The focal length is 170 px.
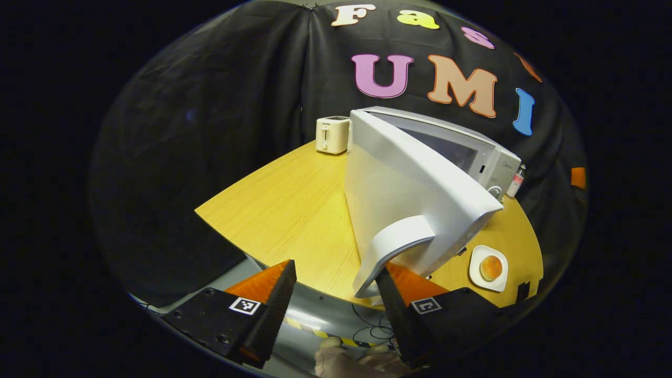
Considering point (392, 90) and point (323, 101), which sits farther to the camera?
point (323, 101)

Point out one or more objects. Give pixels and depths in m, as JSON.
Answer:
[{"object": "white curved door handle", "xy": [391, 250], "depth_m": 0.100}]

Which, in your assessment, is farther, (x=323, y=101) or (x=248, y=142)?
(x=323, y=101)

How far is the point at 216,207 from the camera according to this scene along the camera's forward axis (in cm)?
36.9

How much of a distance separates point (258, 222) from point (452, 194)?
36.8 centimetres

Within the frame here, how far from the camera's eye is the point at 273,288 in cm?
9.3

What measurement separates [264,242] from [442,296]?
0.316 meters

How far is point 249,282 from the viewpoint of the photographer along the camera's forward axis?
0.095 metres

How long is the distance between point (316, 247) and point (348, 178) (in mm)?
183

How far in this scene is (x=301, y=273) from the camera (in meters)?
0.252

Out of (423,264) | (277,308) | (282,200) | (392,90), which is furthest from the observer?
(392,90)

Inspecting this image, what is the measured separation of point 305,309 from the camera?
2.360ft

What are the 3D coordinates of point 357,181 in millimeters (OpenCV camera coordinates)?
(40, -24, 299)

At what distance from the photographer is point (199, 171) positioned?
50.1cm

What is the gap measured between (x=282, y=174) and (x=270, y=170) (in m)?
0.057

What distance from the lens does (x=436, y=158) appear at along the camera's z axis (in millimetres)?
110

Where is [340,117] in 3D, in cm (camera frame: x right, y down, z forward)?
(2.7, -38.8, 69.2)

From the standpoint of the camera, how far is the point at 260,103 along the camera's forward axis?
2.095ft
